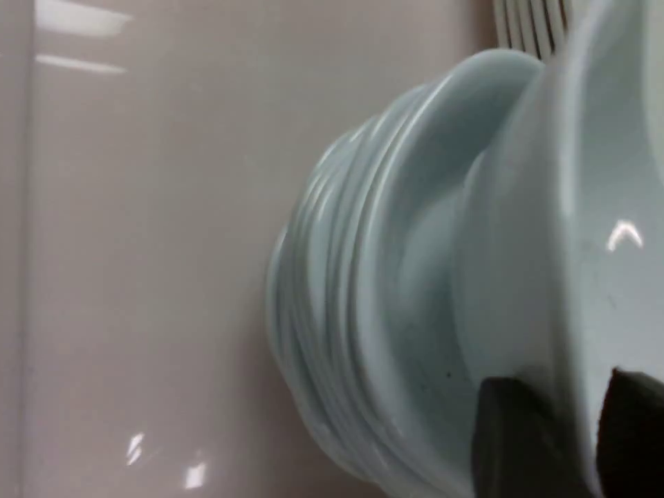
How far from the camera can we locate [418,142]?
14.2cm

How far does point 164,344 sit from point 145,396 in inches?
0.66

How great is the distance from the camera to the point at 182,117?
210 mm

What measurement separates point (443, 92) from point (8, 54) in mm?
131

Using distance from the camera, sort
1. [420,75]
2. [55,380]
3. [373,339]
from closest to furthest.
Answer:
1. [373,339]
2. [55,380]
3. [420,75]

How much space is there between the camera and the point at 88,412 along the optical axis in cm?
18.6

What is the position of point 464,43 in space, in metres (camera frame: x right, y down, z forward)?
(0.058, -0.090, 0.276)

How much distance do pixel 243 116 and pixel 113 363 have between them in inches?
3.66

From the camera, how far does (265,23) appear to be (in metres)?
0.228

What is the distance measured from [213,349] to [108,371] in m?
0.033

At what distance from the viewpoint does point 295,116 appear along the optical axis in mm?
231

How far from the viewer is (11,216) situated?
18.3cm

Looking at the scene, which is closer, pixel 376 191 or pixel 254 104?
pixel 376 191

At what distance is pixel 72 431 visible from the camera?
183 millimetres

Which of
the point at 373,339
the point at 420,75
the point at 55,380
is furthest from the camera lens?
the point at 420,75

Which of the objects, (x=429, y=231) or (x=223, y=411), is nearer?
(x=429, y=231)

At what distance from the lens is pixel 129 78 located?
0.203 meters

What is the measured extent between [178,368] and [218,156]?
7.2 centimetres

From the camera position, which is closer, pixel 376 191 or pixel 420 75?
pixel 376 191

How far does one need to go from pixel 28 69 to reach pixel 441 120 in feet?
0.415

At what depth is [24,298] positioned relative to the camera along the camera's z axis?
18.1 cm

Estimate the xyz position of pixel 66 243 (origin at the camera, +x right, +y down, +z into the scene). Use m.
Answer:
(-0.079, -0.002, 0.188)

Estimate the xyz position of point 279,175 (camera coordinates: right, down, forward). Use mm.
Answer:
(-19, -26, 224)
